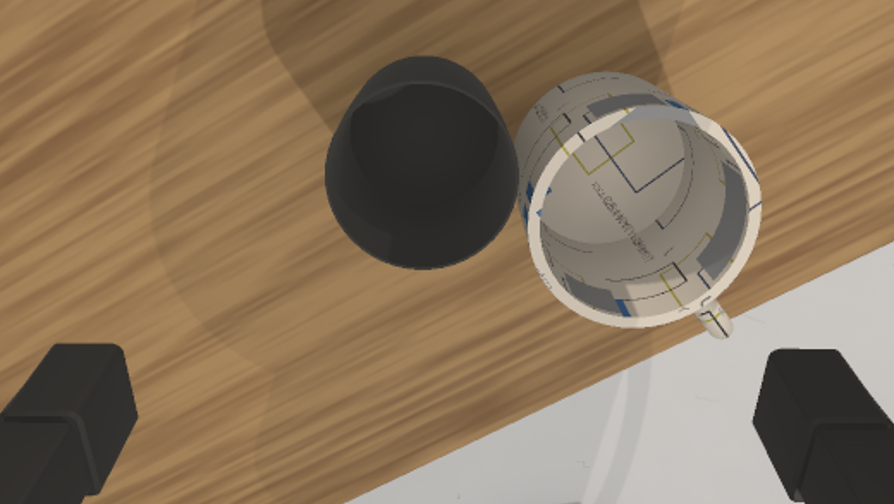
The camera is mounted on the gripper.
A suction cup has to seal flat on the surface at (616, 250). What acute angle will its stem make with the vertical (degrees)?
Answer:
88 degrees
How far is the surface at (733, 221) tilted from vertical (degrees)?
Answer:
1 degree
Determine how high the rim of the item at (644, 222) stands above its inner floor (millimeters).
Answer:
80 mm
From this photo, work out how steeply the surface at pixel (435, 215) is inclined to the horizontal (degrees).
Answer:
88 degrees
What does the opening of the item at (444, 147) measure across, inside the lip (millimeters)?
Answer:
69 mm
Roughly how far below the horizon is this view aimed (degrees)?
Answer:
70 degrees
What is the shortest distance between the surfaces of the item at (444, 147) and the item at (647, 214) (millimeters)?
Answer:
4 mm
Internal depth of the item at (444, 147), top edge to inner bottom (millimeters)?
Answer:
74 mm
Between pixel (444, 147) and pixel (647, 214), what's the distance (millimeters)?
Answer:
99 mm
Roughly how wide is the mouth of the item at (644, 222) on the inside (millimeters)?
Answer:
76 mm
